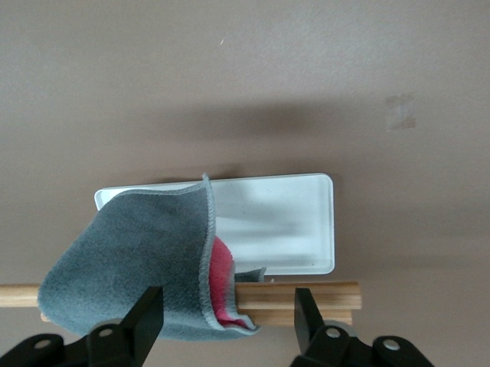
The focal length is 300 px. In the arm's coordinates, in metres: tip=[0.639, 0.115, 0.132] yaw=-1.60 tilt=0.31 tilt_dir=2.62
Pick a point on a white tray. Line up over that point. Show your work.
White tray: at (274, 219)
Going straight down, the gripper lands at: (230, 291)
Gap right in the image ≈ 0.017 m
Gap up in the image ≈ -0.021 m (measured in the arm's xy plane; from this camera angle, the point appears above the landing spot)
Image right, in the arm's axes = (cos(yaw), sin(yaw)) = (cos(-1.60), sin(-1.60)) = (-0.029, -1.000)
Image up, in the arm's axes = (-sin(yaw), cos(yaw)) = (1.000, -0.029)
Move = gap right * image right + gap up * image up = 0.017 * (-0.029, -1.000) + (-0.021) * (1.000, -0.029) = (-0.021, -0.016) m
Target = tip + move = (0.639, 0.115) + (-0.021, -0.016) = (0.618, 0.099) m
Length of the move = sqrt((-0.021)^2 + (-0.016)^2) = 0.026 m
Lined up before moving (within 0.02 m)? 0.026 >= 0.02, so no
